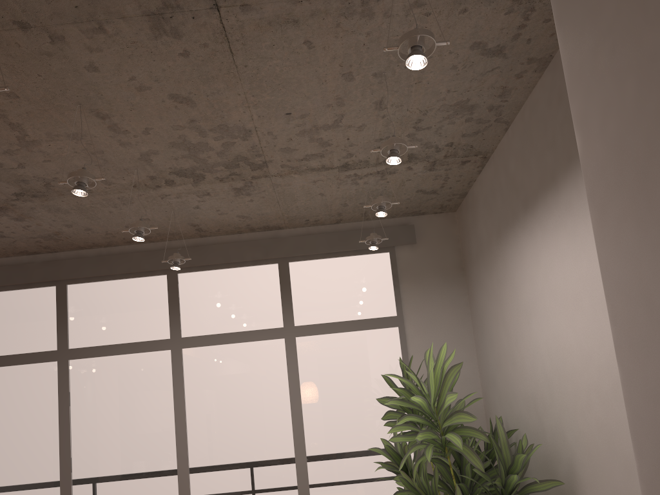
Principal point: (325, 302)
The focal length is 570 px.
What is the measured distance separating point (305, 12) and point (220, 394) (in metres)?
3.44

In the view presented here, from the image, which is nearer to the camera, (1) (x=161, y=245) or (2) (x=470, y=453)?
(2) (x=470, y=453)

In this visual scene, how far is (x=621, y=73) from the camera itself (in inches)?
37.9

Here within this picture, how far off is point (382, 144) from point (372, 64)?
0.40 meters

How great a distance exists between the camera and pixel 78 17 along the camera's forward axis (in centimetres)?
224

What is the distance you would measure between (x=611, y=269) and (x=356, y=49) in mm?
1960

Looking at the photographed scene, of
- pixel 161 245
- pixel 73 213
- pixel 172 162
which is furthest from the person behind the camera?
pixel 161 245

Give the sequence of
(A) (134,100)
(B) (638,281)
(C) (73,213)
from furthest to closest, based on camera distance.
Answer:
(C) (73,213) → (A) (134,100) → (B) (638,281)

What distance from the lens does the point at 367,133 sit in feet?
11.4

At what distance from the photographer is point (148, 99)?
2.87 m

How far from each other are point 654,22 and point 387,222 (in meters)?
4.39

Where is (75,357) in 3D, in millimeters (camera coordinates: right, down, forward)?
(-2240, 488, 5081)

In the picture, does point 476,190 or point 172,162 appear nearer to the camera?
point 172,162

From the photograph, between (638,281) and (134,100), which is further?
(134,100)

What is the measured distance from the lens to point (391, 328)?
5.07 m

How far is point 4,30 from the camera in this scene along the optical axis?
227cm

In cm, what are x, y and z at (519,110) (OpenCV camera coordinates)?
(115, -114, 338)

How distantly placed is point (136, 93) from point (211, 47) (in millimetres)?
532

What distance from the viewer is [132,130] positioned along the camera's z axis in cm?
316

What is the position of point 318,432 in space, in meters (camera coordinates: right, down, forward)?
(-0.07, 1.12, 4.93)

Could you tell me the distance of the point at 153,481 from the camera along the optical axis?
490 cm

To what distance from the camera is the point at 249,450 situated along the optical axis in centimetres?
492

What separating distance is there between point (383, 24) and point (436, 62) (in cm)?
44
